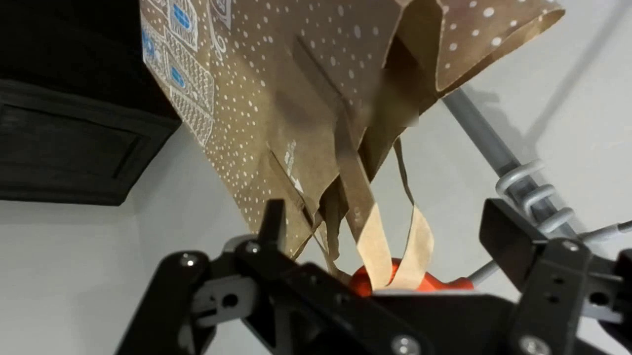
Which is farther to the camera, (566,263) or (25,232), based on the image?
(25,232)

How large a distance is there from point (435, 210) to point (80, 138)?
3.227ft

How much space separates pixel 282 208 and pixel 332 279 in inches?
2.34

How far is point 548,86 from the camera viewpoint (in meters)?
0.539

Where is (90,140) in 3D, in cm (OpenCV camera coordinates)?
(-66.3, -11.0, 105.5)

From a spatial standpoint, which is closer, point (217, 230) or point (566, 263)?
point (566, 263)

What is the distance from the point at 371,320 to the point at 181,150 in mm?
1184

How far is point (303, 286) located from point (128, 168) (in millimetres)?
1288

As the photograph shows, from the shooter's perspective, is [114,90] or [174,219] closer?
[114,90]

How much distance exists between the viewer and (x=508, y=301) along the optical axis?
9.3 centimetres

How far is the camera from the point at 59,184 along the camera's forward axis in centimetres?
115.3

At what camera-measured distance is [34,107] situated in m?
0.901

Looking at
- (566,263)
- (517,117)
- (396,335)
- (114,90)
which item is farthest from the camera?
(114,90)

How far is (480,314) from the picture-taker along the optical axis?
0.090 metres

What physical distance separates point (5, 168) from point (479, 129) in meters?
1.229

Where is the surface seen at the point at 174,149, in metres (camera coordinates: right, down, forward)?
(-0.473, -0.096, 1.197)

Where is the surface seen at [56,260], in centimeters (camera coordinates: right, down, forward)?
(-81.9, 25.7, 113.4)

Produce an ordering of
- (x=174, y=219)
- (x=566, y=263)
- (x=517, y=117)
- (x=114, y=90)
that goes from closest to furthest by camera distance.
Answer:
(x=566, y=263) → (x=517, y=117) → (x=114, y=90) → (x=174, y=219)

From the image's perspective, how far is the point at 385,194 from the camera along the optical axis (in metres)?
0.744

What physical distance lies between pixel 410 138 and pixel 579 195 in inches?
11.24

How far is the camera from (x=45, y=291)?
1.073 m

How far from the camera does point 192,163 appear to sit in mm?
1128

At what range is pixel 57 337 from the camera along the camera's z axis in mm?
1033
